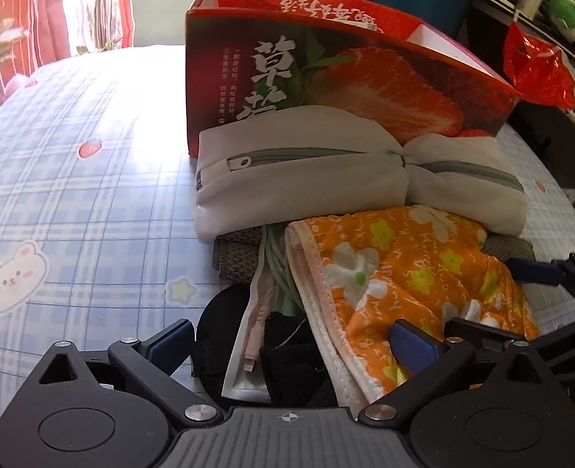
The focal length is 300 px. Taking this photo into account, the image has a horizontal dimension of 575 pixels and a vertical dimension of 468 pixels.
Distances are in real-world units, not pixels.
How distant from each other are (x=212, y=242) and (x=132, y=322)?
0.069 meters

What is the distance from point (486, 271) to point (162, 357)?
0.664 feet

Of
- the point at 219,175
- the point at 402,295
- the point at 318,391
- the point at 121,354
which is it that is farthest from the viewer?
the point at 219,175

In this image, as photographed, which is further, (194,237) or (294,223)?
(194,237)

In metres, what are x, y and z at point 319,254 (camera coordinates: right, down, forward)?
(0.017, 0.010, 0.158)

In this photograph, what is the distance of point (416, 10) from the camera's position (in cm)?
42.6

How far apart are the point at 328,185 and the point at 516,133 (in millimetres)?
576

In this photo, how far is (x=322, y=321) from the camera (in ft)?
0.478

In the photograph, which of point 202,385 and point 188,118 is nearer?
point 202,385

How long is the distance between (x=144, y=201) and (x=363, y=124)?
17.2 cm

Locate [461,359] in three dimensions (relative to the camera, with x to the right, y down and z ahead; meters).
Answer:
(0.053, 0.038, 0.077)

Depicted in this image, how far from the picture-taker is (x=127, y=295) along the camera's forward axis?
0.167 metres

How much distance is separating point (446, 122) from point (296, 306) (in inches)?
8.53

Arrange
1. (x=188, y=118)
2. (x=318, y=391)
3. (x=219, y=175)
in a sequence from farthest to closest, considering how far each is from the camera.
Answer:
(x=188, y=118) → (x=219, y=175) → (x=318, y=391)

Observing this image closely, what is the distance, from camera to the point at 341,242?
163 mm

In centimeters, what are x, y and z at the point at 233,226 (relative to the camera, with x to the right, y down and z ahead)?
(-3.1, -0.4, 17.2)

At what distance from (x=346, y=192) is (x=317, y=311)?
0.072 m

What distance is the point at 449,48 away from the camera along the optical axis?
29.7cm

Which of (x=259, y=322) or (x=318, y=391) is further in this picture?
(x=259, y=322)

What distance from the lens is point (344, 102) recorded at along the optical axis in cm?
22.0

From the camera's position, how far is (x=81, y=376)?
0.063m

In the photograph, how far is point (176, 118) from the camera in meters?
0.283

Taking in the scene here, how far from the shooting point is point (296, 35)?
0.172 meters
